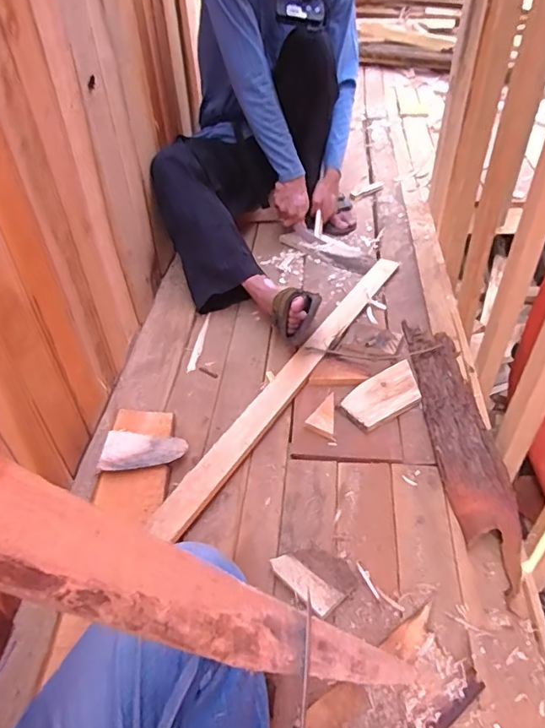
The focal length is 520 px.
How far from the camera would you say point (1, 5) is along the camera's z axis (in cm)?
66.6

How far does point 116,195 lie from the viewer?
41.83 inches

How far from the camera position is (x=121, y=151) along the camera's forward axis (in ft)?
3.480

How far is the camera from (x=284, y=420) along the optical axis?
959 mm

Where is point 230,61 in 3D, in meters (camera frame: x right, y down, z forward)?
(-0.100, -0.724, 1.265)

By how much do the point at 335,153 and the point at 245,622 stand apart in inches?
50.24

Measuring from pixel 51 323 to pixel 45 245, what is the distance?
0.117 m

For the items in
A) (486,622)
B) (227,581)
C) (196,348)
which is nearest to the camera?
(227,581)

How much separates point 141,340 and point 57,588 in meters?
0.921

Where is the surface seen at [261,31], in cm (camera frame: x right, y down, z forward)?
(-2.5, -78.4, 125.1)

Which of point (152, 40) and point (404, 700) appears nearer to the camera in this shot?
point (404, 700)

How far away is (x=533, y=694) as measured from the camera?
0.628m

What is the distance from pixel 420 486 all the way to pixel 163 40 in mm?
1242

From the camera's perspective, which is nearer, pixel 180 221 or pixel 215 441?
pixel 215 441

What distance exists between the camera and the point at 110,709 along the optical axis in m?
0.442

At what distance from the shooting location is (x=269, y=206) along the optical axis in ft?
4.907

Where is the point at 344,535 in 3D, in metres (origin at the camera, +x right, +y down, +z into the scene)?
(0.111, 0.264, 0.798)

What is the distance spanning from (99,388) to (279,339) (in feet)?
1.291

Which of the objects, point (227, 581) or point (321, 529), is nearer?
point (227, 581)

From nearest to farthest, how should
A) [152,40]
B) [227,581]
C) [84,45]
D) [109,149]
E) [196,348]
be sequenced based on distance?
[227,581] → [84,45] → [109,149] → [196,348] → [152,40]

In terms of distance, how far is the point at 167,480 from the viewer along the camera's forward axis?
868 millimetres

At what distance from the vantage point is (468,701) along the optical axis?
0.627 meters

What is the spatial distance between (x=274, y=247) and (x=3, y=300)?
864 mm
